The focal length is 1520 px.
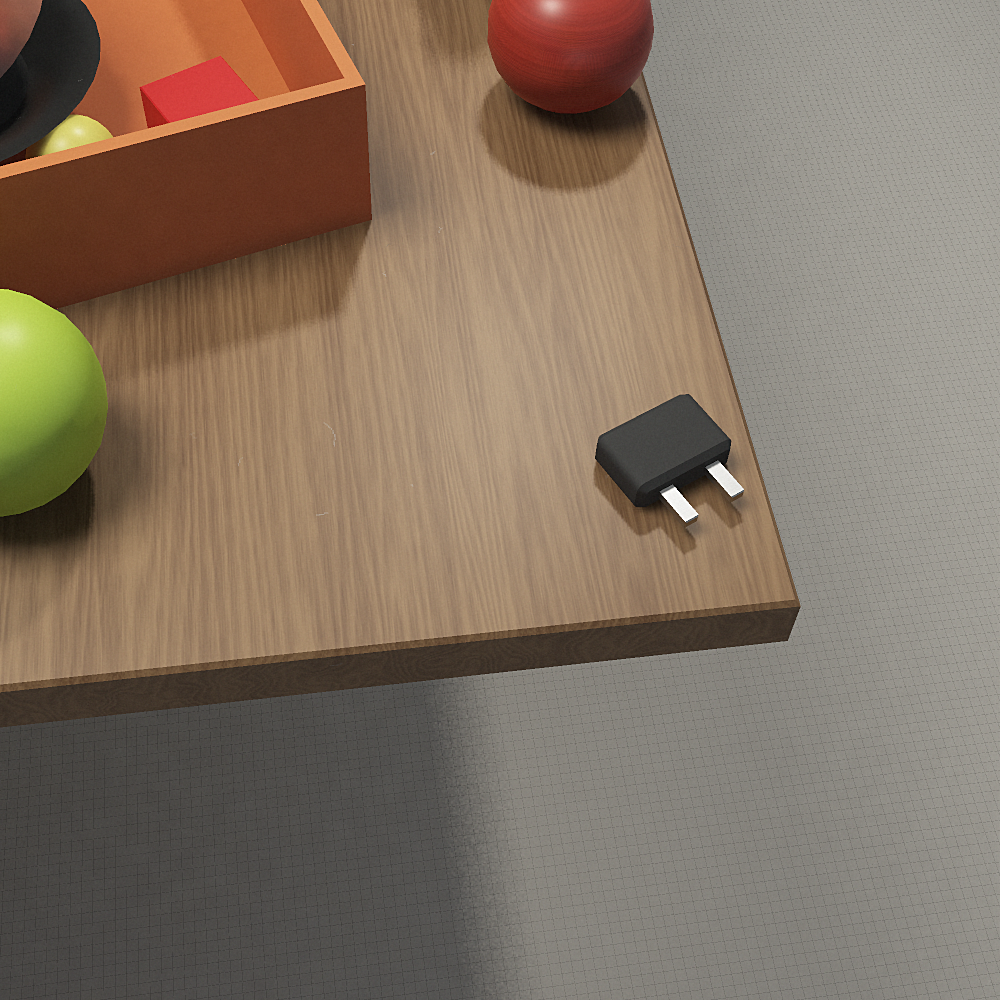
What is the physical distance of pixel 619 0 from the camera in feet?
2.182

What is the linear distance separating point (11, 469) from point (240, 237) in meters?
0.167

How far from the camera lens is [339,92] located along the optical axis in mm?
608

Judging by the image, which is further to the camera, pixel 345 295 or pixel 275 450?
pixel 345 295

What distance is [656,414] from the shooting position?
594 mm

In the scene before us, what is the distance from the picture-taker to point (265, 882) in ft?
4.620

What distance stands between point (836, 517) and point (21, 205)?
1.220m

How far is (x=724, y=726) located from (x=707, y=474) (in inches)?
38.09

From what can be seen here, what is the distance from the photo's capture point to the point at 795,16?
2.163 meters

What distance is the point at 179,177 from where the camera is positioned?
23.93 inches

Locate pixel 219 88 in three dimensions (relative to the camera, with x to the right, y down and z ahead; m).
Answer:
(-0.121, -0.177, 0.654)

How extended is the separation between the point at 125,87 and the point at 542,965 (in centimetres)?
92.6

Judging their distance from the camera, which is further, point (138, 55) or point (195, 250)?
point (138, 55)

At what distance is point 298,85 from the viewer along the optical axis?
0.693 metres

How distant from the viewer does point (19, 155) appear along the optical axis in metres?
0.683

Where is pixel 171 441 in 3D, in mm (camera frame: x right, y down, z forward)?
(-129, -23, 598)

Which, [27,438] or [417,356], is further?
[417,356]

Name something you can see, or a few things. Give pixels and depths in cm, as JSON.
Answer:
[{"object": "plug", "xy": [668, 456], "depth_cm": 58.3}]
